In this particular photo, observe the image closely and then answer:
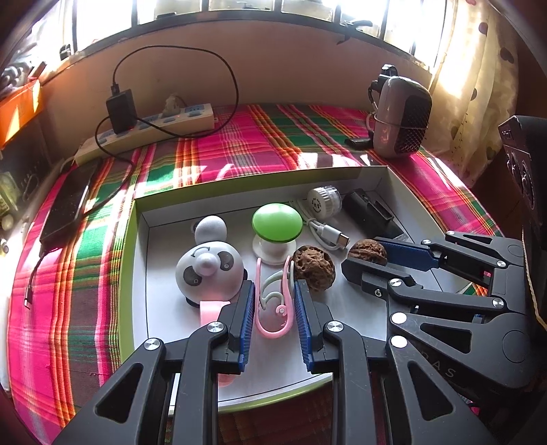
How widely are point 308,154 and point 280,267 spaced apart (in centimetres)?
16.2

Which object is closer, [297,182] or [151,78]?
[297,182]

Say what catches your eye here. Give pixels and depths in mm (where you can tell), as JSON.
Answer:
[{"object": "pink clips", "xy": [273, 308]}, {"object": "tray", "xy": [136, 259], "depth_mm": 124}]

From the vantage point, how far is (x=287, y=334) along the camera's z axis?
0.396 ft

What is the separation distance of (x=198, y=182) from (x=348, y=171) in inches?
5.82

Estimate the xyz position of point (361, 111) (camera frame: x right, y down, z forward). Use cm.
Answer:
(22.3, -30.6, 43.7)

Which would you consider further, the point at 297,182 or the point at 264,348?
the point at 297,182

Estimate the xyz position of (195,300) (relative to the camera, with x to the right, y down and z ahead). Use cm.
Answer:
(-4.8, 4.2, 11.9)

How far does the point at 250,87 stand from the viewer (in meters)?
0.36

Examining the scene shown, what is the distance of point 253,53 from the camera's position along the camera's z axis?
301 millimetres

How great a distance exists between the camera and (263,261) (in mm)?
151

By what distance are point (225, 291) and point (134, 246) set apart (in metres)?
0.07

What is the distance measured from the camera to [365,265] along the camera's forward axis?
12.4cm

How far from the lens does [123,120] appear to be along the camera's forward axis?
0.24 meters

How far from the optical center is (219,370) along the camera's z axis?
66 millimetres

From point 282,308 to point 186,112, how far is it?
332 millimetres

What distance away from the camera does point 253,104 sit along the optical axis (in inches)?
15.02

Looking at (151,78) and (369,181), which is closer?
(369,181)
